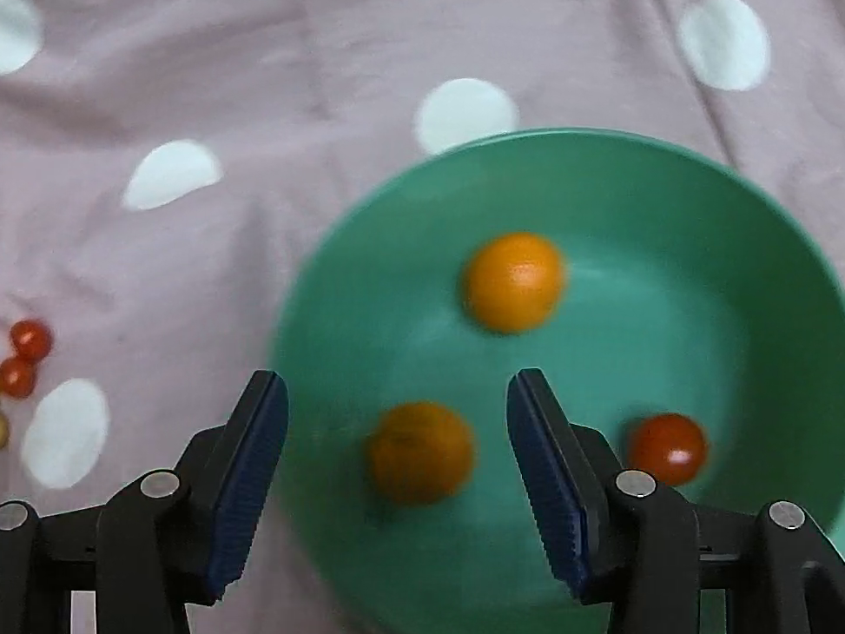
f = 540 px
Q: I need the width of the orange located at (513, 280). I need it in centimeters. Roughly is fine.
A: ~5 centimeters.
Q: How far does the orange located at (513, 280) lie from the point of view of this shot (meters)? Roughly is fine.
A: ~0.22 meters.
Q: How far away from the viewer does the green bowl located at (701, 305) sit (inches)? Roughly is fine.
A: ~9 inches.
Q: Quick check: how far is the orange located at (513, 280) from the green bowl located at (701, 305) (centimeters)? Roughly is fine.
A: ~9 centimeters.
